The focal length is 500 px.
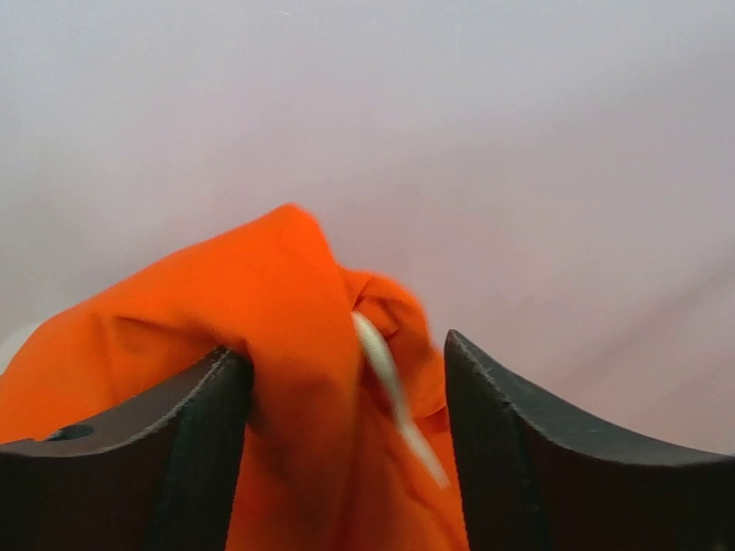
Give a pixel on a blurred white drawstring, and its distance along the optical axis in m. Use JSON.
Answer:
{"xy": [387, 373], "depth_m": 0.150}

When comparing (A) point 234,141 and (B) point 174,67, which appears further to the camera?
(A) point 234,141

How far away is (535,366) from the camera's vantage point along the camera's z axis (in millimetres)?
438

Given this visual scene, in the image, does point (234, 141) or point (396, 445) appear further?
point (234, 141)

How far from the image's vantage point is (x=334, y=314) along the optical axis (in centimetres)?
13.6

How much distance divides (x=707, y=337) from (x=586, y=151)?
0.832 feet

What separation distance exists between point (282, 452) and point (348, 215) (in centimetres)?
18.3

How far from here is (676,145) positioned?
0.277 metres

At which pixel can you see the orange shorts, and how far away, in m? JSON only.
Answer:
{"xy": [292, 298], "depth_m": 0.132}

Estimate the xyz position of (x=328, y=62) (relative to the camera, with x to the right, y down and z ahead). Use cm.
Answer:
(-1.8, -9.9, 22.9)

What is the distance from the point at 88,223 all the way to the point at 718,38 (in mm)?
342

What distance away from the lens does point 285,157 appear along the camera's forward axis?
0.266 metres

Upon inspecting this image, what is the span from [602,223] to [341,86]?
18.7 centimetres

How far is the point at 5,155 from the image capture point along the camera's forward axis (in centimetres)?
25.1

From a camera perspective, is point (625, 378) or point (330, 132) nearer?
point (330, 132)

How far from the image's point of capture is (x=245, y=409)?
5.26 inches

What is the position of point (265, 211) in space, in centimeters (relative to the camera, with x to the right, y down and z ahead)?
(-6.0, -3.7, 29.1)

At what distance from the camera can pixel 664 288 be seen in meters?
0.370

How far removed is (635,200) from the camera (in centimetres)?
30.5
